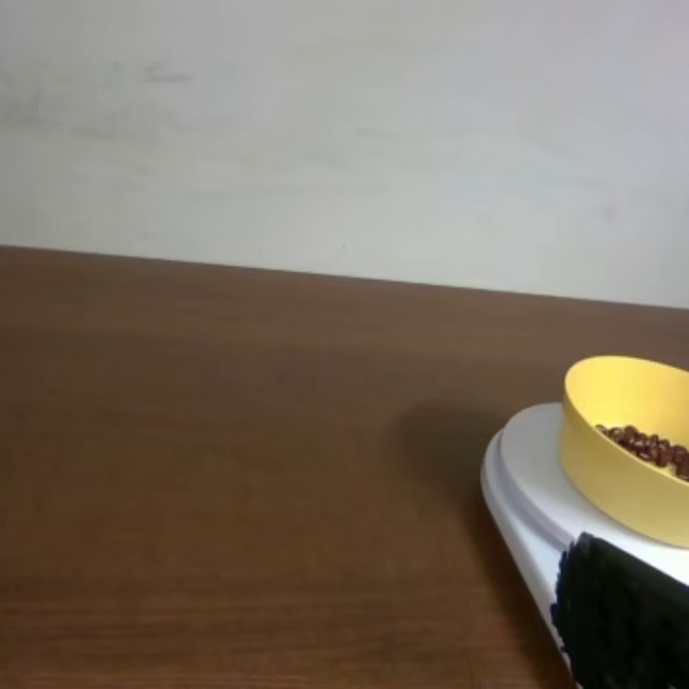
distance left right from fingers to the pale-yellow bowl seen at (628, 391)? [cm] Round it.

Best guess: 21 cm right.

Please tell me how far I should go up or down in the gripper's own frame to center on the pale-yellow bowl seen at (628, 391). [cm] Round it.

It's 12 cm down.

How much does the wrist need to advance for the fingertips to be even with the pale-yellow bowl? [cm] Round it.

Close to 25 cm.

